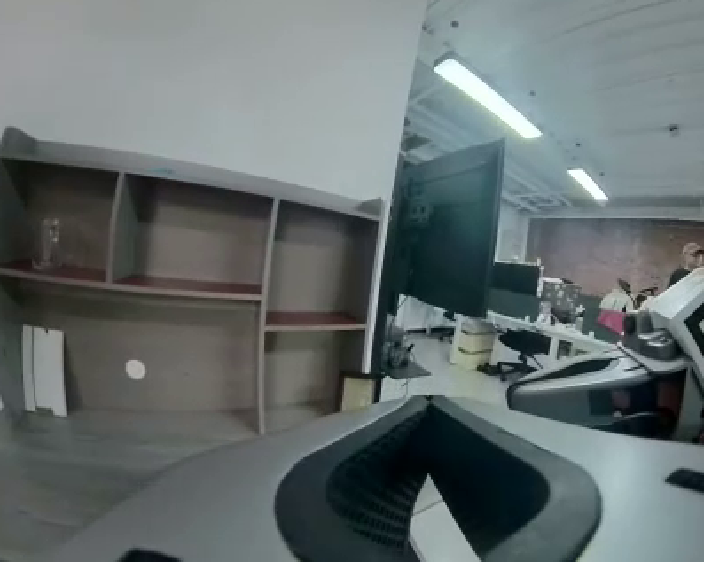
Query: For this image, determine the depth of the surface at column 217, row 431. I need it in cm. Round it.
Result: around 61 centimeters
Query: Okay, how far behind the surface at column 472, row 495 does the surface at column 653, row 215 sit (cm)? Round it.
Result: around 247 centimeters
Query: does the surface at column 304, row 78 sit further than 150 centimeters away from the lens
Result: nope
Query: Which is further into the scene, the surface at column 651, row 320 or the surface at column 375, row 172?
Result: the surface at column 375, row 172
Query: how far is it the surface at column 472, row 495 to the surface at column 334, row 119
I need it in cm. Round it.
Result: around 84 centimeters
